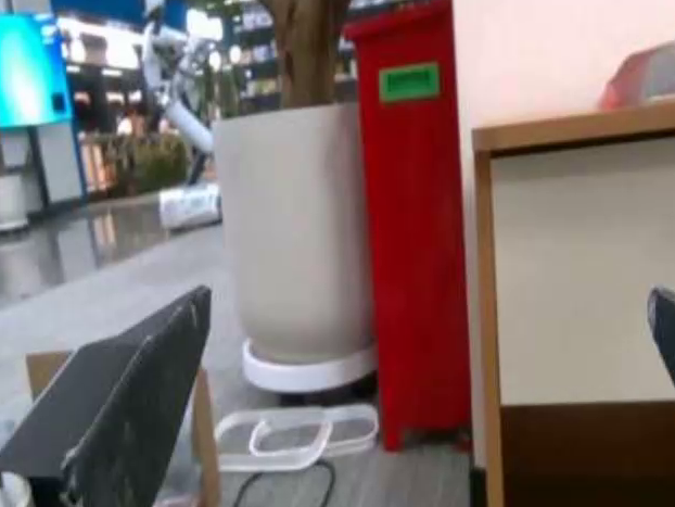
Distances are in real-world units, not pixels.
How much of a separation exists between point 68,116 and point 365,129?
593.1 centimetres

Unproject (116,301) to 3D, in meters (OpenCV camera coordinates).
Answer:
(-0.934, 0.155, 2.340)

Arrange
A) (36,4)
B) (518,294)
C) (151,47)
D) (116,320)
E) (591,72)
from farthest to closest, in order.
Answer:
1. (36,4)
2. (151,47)
3. (116,320)
4. (591,72)
5. (518,294)

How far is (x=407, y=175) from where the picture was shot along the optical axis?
0.87 metres

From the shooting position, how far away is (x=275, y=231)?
1016 mm

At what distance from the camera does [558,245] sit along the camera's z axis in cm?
36.7

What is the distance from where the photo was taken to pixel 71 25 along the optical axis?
5910mm

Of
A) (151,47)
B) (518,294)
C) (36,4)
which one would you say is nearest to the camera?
(518,294)

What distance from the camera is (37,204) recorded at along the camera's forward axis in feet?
18.54

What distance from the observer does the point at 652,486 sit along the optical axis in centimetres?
62.7

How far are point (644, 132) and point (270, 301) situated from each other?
798 mm

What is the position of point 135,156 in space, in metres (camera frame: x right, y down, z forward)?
(-2.297, -0.823, 6.344)

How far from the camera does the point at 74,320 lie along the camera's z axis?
214.2 cm

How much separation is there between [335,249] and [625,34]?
571 millimetres

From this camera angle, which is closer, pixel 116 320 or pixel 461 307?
pixel 461 307

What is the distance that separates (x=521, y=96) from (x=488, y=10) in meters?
0.09

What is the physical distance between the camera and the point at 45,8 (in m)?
5.74

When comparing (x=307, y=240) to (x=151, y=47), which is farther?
(x=151, y=47)

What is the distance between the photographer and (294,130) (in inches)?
38.22

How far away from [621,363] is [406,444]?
2.106 ft

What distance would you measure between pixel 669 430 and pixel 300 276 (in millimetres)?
644

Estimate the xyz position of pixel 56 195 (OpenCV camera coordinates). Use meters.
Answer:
(-2.943, -0.448, 5.881)

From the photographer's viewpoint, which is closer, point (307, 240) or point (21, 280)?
point (307, 240)
